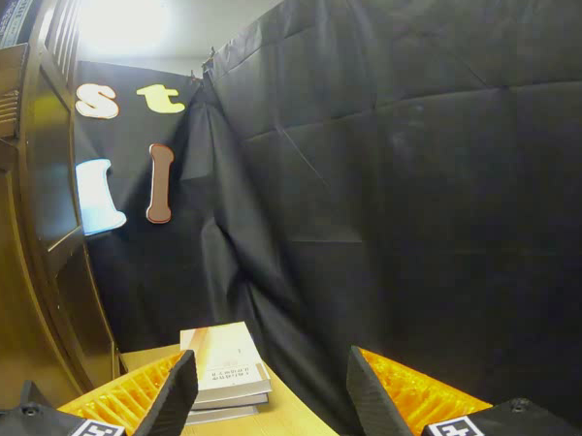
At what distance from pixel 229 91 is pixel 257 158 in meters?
0.426

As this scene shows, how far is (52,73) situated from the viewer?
32.0 centimetres

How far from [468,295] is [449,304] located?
0.057m

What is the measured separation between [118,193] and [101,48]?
0.943 metres

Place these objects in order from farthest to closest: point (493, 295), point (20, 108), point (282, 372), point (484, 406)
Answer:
1. point (282, 372)
2. point (493, 295)
3. point (20, 108)
4. point (484, 406)

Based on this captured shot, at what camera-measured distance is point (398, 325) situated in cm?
72.6

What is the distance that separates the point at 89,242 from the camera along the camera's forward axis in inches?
29.58

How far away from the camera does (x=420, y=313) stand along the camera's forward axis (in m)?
0.674

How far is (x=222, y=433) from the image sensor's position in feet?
1.522

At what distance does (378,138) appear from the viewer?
70.5 cm

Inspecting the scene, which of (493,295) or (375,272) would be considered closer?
(493,295)

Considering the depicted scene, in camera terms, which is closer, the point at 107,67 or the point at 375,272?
the point at 375,272

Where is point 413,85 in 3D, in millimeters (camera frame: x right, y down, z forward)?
(279, -336, 601)

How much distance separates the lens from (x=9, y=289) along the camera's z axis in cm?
19.1

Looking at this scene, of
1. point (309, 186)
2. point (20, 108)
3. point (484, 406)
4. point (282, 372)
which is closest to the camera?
point (484, 406)

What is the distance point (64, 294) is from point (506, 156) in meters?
0.794

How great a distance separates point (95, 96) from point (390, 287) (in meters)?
1.251

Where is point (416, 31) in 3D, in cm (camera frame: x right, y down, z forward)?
(30.1, -49.2, 55.9)

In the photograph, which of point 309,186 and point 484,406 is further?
point 309,186

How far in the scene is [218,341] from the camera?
2.117 ft

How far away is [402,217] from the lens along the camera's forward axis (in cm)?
68.5

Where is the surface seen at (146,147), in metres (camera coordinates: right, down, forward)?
(-0.531, -0.301, 1.039)

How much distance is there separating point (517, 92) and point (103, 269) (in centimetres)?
112.5
